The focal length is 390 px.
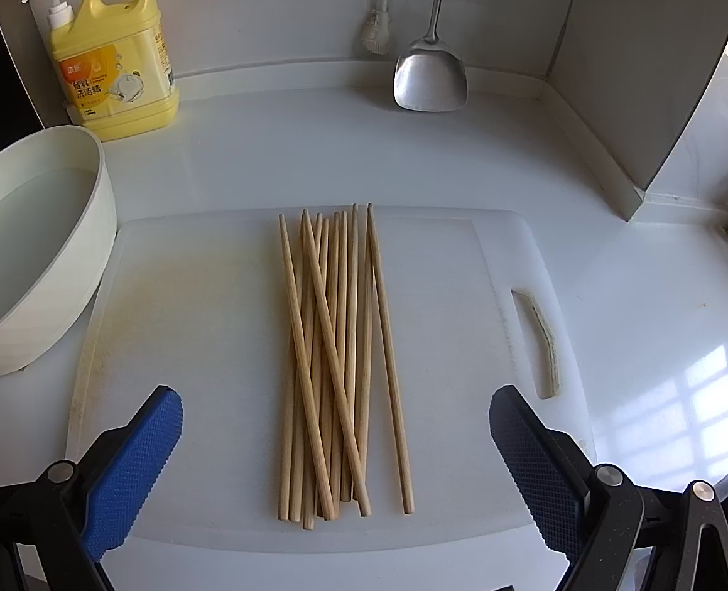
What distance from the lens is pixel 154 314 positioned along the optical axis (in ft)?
0.88

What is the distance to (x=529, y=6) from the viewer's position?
15.39 inches

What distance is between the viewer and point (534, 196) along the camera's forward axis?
385 millimetres

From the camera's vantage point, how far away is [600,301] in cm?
31.9

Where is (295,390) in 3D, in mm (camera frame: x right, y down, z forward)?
(-44, 62, 243)

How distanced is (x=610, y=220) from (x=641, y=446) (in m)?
0.26

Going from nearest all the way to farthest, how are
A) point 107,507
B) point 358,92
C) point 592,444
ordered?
point 107,507 → point 592,444 → point 358,92

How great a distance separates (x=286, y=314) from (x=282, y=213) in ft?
0.33

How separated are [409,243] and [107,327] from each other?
0.26 metres

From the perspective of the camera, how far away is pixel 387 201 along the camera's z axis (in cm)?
35.6

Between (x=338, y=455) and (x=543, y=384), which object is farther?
(x=543, y=384)

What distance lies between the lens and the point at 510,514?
213mm

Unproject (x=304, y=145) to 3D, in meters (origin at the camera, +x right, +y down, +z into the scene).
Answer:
(-0.063, -0.164, 0.396)

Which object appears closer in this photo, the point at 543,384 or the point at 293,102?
the point at 543,384

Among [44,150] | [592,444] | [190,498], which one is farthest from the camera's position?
[44,150]

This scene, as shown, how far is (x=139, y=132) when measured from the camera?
402 mm

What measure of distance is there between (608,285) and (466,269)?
6.40 inches

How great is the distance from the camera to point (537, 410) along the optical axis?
0.25 metres

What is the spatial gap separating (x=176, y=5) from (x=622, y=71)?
56.2cm

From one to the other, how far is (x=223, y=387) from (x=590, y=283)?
1.098 ft

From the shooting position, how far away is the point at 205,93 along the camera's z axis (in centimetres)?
44.7

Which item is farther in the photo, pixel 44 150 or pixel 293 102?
pixel 293 102

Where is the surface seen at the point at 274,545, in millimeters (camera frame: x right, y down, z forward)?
(-52, 152, 194)
